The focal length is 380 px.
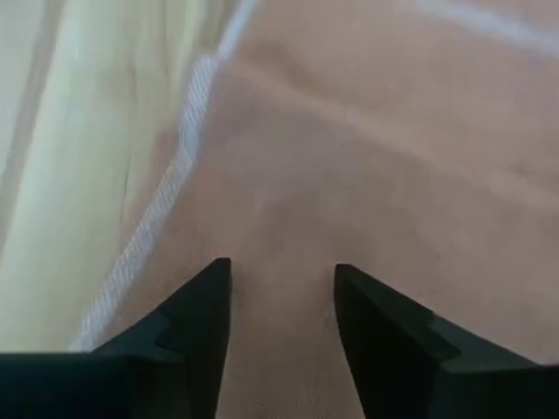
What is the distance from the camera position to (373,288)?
0.090 meters

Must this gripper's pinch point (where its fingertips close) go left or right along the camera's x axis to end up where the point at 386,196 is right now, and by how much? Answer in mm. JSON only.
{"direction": "right", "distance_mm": 32}

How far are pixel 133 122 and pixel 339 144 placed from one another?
0.072m

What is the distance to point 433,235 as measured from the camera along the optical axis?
126 millimetres

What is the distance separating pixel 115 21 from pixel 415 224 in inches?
5.12

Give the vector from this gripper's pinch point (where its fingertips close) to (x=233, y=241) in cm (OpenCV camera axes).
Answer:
(-1.7, -0.9, 0.8)

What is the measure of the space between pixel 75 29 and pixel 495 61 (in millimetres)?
161

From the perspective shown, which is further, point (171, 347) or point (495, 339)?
point (495, 339)

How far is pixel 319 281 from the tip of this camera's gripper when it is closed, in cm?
1.4

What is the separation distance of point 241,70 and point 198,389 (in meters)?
0.103

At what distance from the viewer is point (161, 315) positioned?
0.225ft

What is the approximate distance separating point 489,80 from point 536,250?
66 millimetres

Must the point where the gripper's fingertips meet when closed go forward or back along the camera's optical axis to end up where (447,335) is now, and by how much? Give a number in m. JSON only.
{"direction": "back", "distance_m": 0.041}

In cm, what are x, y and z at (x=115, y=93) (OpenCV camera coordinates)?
(-5.9, -4.2, 13.2)

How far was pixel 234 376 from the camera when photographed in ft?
0.361

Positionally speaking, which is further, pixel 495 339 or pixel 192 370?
pixel 495 339

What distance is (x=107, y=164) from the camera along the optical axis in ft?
0.415

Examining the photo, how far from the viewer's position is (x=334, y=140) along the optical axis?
5.07 inches

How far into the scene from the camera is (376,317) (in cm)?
8.0

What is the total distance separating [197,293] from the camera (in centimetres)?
8.0

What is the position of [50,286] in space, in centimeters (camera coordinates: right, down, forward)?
(-7.3, 2.5, 11.6)

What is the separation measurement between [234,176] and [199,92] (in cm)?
3.2

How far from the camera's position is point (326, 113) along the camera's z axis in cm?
13.2

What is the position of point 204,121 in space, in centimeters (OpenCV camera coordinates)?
(-2.5, -2.9, 12.5)
